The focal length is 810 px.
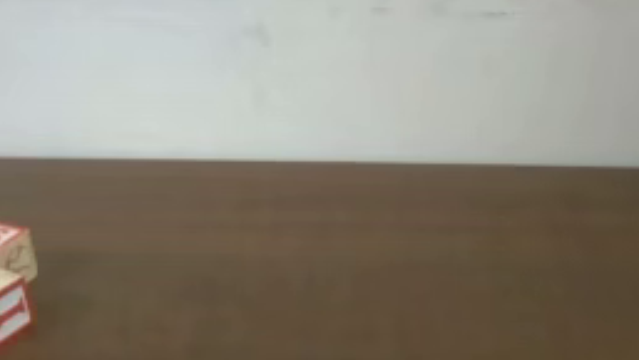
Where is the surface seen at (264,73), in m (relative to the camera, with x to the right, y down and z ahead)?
(-0.040, -0.079, 0.614)

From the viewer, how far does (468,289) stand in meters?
0.462

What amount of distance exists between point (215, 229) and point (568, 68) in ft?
0.926

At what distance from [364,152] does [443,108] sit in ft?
0.232

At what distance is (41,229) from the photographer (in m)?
0.537

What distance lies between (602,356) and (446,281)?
103 mm

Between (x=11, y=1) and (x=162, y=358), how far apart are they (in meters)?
0.330

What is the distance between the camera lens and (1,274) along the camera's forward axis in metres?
0.424

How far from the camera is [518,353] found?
0.403 meters

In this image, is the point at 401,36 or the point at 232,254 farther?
the point at 401,36

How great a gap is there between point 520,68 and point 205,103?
23.8 centimetres

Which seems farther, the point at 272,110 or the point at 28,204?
the point at 272,110

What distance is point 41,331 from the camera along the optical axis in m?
0.431

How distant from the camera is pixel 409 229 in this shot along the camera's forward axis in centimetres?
52.9

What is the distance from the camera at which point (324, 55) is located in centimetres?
60.5

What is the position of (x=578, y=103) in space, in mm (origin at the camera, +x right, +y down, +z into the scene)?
(194, -57, 605)

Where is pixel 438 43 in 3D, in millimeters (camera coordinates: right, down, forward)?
(87, -98, 595)

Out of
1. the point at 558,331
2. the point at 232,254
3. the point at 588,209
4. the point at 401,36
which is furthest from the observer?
the point at 401,36

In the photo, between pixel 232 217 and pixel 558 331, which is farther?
pixel 232 217

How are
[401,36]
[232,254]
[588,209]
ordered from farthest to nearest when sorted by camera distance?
1. [401,36]
2. [588,209]
3. [232,254]

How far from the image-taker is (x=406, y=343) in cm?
41.4

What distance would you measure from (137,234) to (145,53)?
15.5 centimetres

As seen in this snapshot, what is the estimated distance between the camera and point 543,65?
59.6cm
